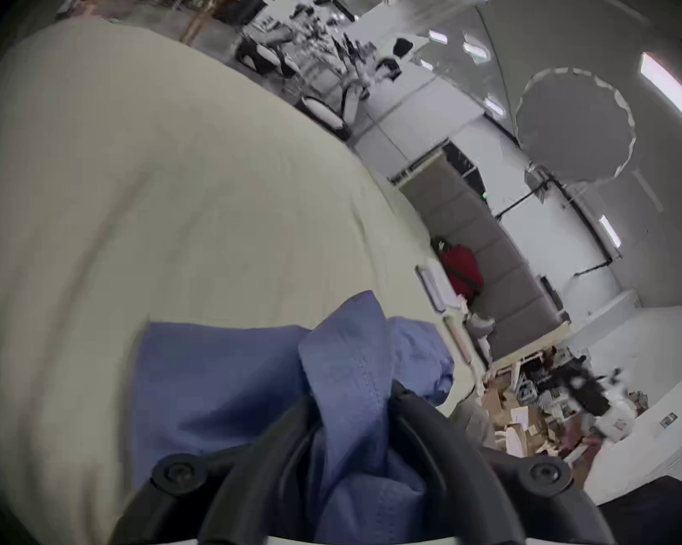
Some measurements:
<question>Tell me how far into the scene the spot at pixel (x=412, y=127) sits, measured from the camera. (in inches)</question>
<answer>About 103.0 in from the camera.</answer>
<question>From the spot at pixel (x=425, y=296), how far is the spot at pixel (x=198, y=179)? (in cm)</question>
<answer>Straight line: 60.6 cm.</answer>
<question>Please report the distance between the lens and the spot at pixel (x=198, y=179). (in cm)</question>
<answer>Depth: 25.1 cm.</answer>
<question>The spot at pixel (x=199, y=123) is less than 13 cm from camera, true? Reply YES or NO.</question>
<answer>NO</answer>
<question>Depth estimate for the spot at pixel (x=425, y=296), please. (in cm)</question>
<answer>Around 64.1 cm.</answer>
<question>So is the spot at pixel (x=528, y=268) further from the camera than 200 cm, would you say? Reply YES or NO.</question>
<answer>NO</answer>
